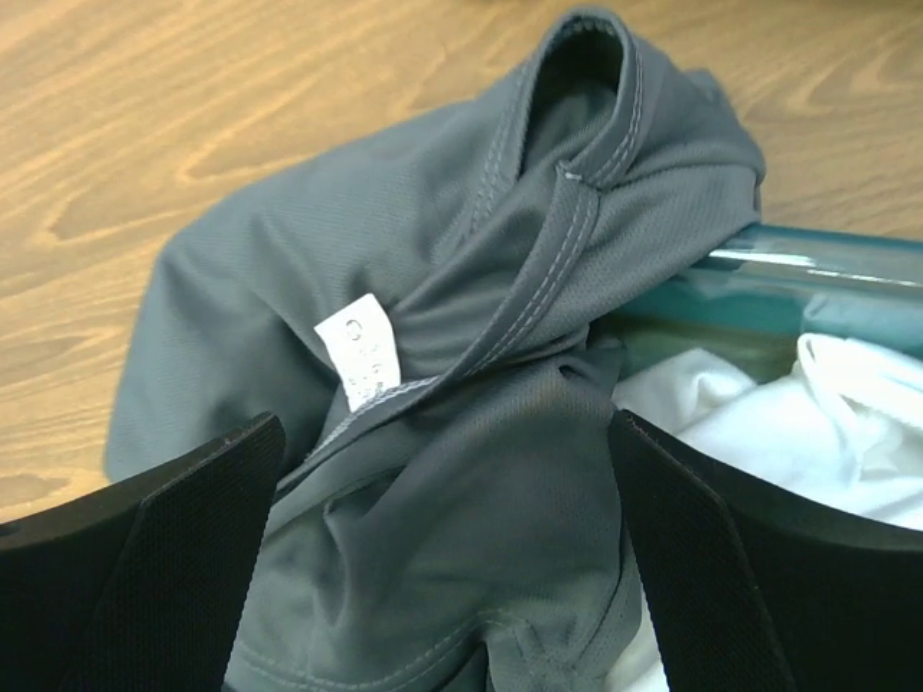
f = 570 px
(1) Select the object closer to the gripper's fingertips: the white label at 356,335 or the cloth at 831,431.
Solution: white label
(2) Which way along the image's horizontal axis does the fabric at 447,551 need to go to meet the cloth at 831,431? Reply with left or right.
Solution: right
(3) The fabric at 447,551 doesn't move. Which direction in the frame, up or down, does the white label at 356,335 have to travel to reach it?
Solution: down
